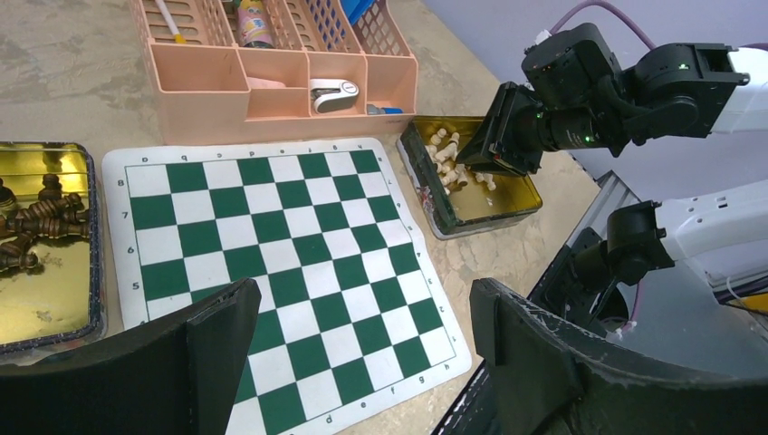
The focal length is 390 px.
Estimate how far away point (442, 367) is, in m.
0.44
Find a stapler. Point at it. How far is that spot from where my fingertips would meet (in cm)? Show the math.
Where the fingertips would meet: at (369, 287), depth ≈ 14.8 cm
Stapler: at (334, 91), depth ≈ 50.8 cm
Ahead = object depth - fingertip depth = 50.8 - 14.8 = 36.0 cm
Right of the fingertips ≈ -6.4 cm
Down from the fingertips ≈ -19.5 cm
Distance = √(ahead² + right² + down²) = √(36.0² + (-6.4)² + (-19.5)²) = 41.4 cm
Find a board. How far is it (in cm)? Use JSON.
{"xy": [283, 215], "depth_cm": 44.8}
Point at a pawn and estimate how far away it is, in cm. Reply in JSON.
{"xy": [52, 186], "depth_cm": 35.0}
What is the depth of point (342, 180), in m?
0.50
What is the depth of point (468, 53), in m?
0.78
